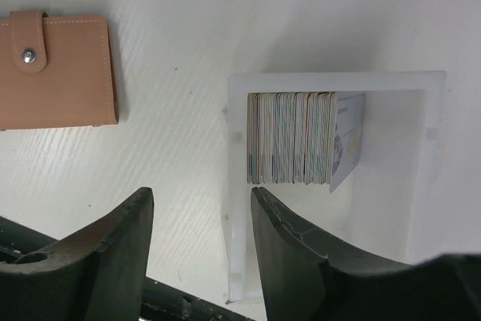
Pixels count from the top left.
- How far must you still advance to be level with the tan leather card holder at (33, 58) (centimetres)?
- 11.4 centimetres forward.
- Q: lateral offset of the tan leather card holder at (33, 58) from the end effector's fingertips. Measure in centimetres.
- About 11.4 centimetres to the left.
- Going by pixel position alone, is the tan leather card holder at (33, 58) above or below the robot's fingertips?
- The tan leather card holder at (33, 58) appears above the robot's fingertips in the picture.
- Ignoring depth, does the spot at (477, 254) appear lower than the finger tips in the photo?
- Yes.
